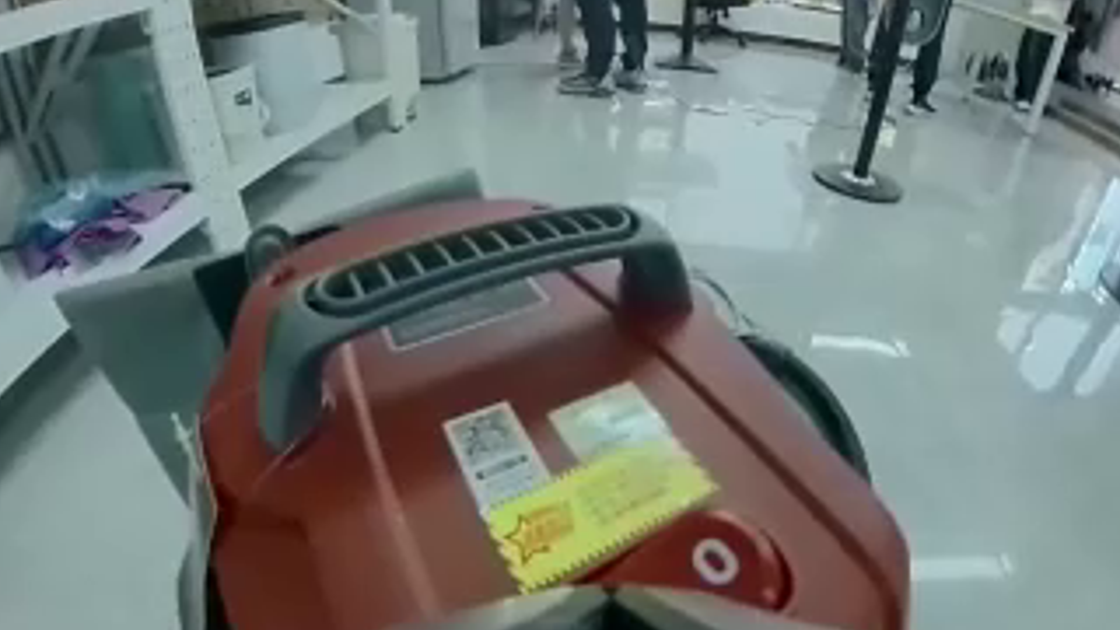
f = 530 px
1. Report the longest visible dimension of the yellow label at pixel x=589, y=512. Answer in cm. Roughly is fine. Format: JSON
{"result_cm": 5}
2. Compared to 4 centimetres, is the yellow label at pixel x=589, y=512 wider? Format: JSON
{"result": false}
3. Where along the depth axis is the yellow label at pixel x=589, y=512, counting from the camera in cm? Roughly is fine. Format: JSON
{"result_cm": 13}
4. How far off is the yellow label at pixel x=589, y=512 from the black carry handle at pixel x=348, y=302 in cm? Roughly is fine. Format: JSON
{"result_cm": 8}
